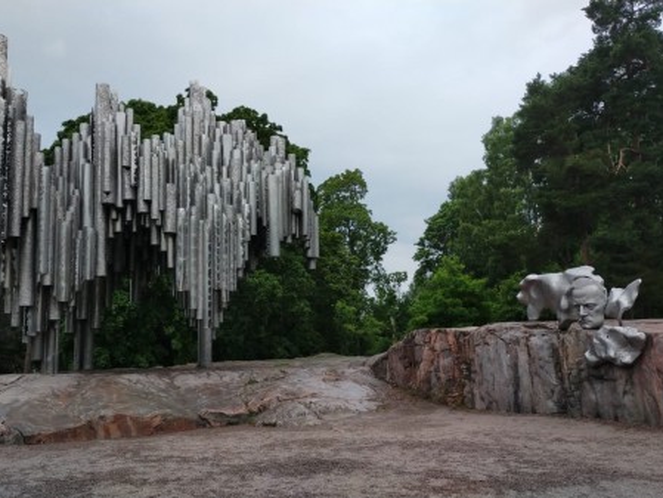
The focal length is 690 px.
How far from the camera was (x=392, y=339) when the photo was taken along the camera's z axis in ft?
136

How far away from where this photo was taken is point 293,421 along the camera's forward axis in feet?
41.3

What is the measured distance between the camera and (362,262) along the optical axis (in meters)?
41.9

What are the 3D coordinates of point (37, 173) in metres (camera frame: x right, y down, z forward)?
(-6.45, -1.65, 14.75)

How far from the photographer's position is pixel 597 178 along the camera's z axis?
27949mm

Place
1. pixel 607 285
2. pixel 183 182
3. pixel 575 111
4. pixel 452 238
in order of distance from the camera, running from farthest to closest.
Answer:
pixel 452 238 → pixel 575 111 → pixel 607 285 → pixel 183 182

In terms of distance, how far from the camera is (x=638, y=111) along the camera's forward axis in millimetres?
28897

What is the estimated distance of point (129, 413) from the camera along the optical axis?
1218 cm

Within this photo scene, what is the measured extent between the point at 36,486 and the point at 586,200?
24155 millimetres

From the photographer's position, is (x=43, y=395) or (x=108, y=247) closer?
(x=43, y=395)

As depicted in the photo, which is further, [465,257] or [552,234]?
[465,257]

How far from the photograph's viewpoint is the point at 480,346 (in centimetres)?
1341

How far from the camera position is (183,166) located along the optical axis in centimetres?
1575

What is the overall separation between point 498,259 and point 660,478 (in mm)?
26386

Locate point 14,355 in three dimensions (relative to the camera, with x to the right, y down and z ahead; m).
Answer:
(-12.84, 4.30, 27.13)

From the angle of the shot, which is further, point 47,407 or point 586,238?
point 586,238

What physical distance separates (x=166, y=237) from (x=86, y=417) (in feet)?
15.9

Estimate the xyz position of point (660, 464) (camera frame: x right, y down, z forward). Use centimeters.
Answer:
(375, 246, 802)

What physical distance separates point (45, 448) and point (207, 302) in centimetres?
555

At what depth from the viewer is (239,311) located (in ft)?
90.8

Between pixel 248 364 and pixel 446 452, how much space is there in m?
10.9

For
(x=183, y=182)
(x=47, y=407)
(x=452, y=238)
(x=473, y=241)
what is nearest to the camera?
(x=47, y=407)

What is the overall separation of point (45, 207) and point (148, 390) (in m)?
4.59
